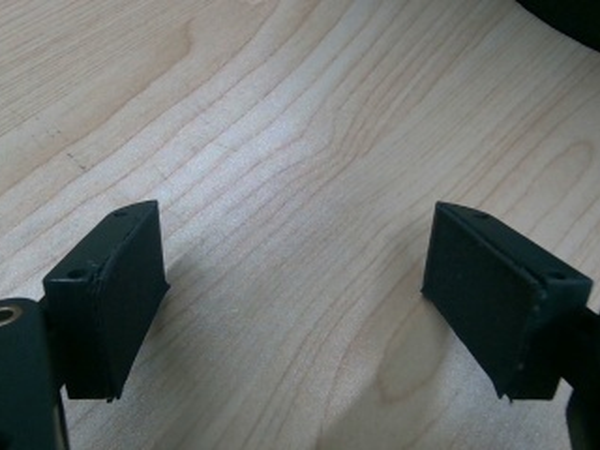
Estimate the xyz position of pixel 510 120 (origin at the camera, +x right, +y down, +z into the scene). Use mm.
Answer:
(69, -34, 140)

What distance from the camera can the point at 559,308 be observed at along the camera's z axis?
0.069 metres

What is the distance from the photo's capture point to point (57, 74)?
0.446 feet

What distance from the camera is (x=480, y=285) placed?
0.265 feet

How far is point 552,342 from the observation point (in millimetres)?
72

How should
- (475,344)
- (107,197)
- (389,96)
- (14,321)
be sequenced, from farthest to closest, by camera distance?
(389,96), (107,197), (475,344), (14,321)

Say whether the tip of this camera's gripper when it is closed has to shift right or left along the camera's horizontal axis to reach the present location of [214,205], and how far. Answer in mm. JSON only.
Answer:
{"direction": "left", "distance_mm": 25}

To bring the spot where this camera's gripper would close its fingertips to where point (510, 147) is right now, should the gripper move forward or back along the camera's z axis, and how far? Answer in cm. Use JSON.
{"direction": "forward", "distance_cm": 2.4}

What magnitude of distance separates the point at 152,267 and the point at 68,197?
0.050 metres

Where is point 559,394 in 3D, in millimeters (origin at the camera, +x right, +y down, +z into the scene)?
(54, 36, 90)

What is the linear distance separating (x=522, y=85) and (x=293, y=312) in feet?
0.376

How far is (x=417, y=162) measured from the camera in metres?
0.130

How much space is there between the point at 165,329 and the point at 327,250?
4.8cm

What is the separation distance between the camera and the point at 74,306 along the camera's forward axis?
0.206 ft

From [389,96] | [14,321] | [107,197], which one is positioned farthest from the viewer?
[389,96]

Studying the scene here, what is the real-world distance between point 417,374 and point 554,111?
10.2 cm

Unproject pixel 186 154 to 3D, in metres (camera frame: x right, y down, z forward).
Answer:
(-0.036, -0.022, 0.125)

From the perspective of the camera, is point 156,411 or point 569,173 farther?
point 569,173

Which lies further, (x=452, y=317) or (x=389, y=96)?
(x=389, y=96)

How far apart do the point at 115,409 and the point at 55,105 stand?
0.328 feet

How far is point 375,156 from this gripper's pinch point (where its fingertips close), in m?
0.038

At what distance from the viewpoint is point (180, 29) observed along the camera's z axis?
15.0cm

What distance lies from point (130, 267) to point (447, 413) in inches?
3.15

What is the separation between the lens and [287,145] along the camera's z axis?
13.0cm

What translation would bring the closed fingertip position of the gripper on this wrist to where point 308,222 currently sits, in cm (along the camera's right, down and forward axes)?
(0.2, -0.3, 0.6)

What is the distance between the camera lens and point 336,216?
0.120m
